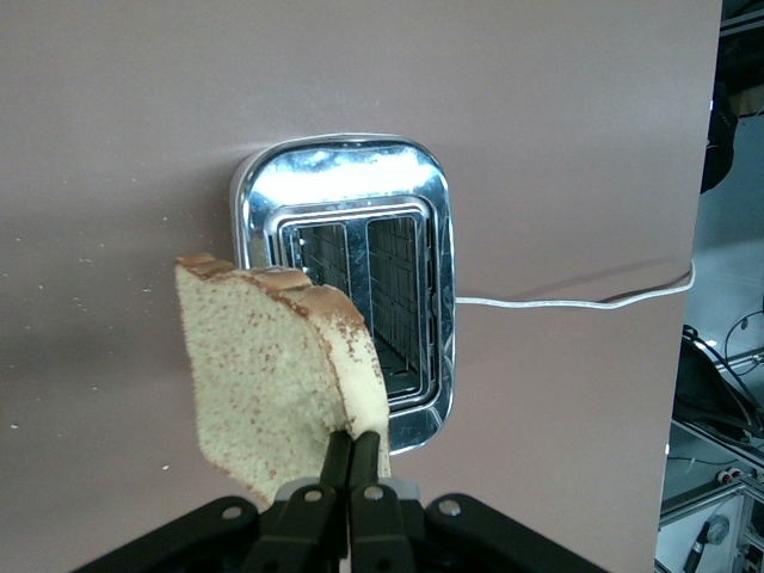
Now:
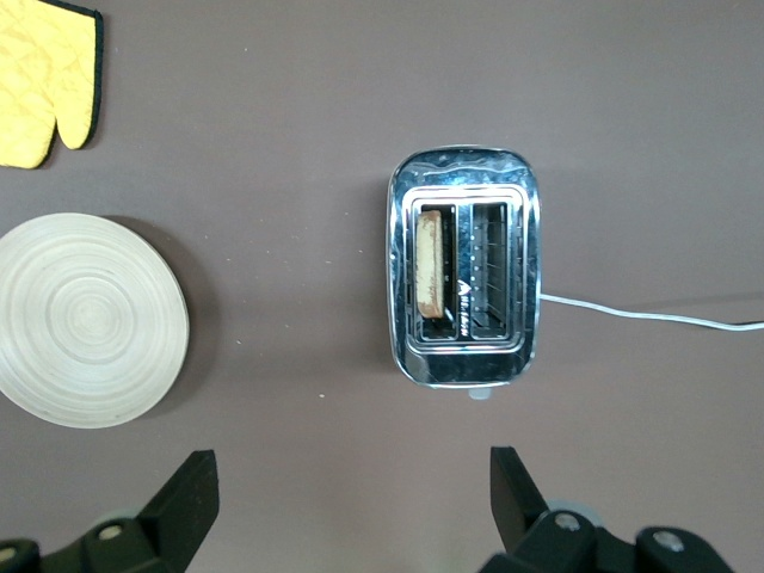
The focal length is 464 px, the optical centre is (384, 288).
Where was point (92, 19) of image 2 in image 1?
out of view
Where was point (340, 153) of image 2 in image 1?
[142, 128]
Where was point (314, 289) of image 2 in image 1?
[130, 330]
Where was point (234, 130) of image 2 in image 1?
out of view
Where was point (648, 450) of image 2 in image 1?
[536, 435]
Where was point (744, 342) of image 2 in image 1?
[613, 315]
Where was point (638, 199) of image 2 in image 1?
[523, 178]
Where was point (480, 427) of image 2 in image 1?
hidden
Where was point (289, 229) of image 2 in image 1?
[73, 249]
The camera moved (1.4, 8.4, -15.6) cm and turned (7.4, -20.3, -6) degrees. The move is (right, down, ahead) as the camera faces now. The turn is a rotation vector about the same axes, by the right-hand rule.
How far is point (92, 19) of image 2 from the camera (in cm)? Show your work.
Same point in image 1: out of view, so can't triangulate
Depth ≈ 60.2 cm
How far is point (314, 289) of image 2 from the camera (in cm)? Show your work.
Same point in image 1: (130, 330)
Lens distortion: small
Without the rotation = (130, 330) rotated by (-7.4, 20.3, 6) degrees = (308, 367)
Shift in y = 367 − 289 = 78 px
Pixels from centre = 367 − 288 = 79 px
Depth = (focal length × move down − pixels from centre × move ahead) / shift = (464 × 8.4 − 79 × (-15.6)) / 78 = (3897.6 − (-1232.4)) / 78 = 5130 / 78 = 65.8 cm
